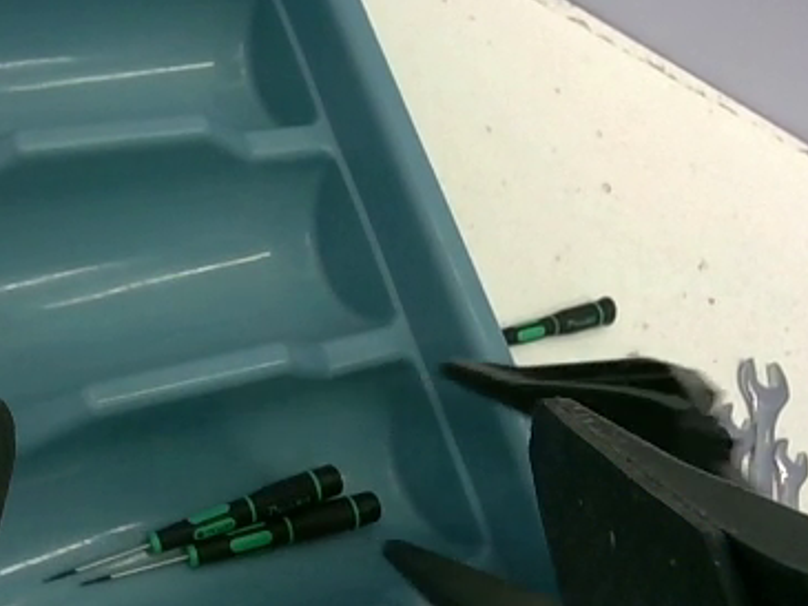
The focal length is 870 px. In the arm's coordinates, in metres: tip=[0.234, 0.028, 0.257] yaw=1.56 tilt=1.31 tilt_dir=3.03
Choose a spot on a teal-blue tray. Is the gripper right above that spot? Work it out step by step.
Teal-blue tray: pixel (78, 155)
Spot straight below the gripper: (79, 586)
Gap right in the image ≈ -0.024 m
Gap up in the image ≈ 0.182 m
Image right, in the arm's axes = (cos(yaw), sin(yaw)) = (cos(1.56), sin(1.56)) = (0.011, 1.000)
Image up, in the arm's axes = (-sin(yaw), cos(yaw)) = (-1.000, 0.011)
Move = gap right * image right + gap up * image up = -0.024 * (0.011, 1.000) + 0.182 * (-1.000, 0.011) = (-0.182, -0.022) m
New position = tip + move = (0.234, 0.028) + (-0.182, -0.022) = (0.052, 0.006) m
Length of the move = sqrt((-0.182)^2 + (-0.022)^2) = 0.183 m
Lined up (within 0.02 m)? 0.183 >= 0.02, so no
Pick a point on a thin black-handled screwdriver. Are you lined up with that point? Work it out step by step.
Thin black-handled screwdriver: pixel (344, 514)
Spot straight below the gripper: (79, 586)
Gap right in the image ≈ 0.123 m
Gap up in the image ≈ 0.037 m
Image right, in the arm's axes = (cos(yaw), sin(yaw)) = (cos(1.56), sin(1.56)) = (0.011, 1.000)
Image up, in the arm's axes = (-sin(yaw), cos(yaw)) = (-1.000, 0.011)
Move = gap right * image right + gap up * image up = 0.123 * (0.011, 1.000) + 0.037 * (-1.000, 0.011) = (-0.036, 0.123) m
New position = tip + move = (0.234, 0.028) + (-0.036, 0.123) = (0.198, 0.151) m
Length of the move = sqrt((-0.036)^2 + 0.123^2) = 0.128 m
Lined up (within 0.02 m)? 0.128 >= 0.02, so no
